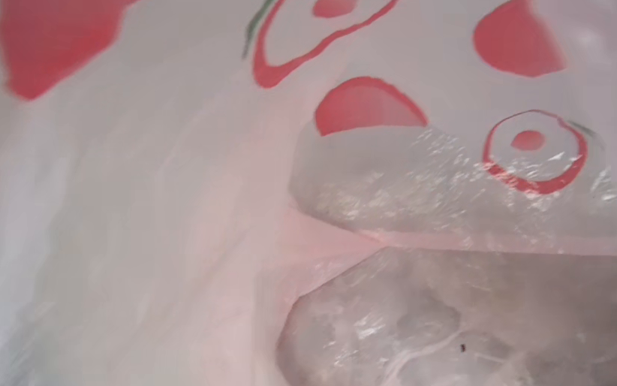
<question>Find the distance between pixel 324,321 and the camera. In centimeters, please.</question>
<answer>It's about 29.6 cm away.</answer>
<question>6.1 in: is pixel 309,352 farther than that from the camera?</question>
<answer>yes</answer>
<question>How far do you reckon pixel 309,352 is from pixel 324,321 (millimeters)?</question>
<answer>It comes to 20 mm.</answer>
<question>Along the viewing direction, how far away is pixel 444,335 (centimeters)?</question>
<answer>The depth is 26.8 cm.</answer>
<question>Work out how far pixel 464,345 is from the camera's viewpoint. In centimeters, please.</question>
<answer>26.2 cm, roughly.</answer>
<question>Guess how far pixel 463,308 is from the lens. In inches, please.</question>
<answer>Around 10.6 in.</answer>
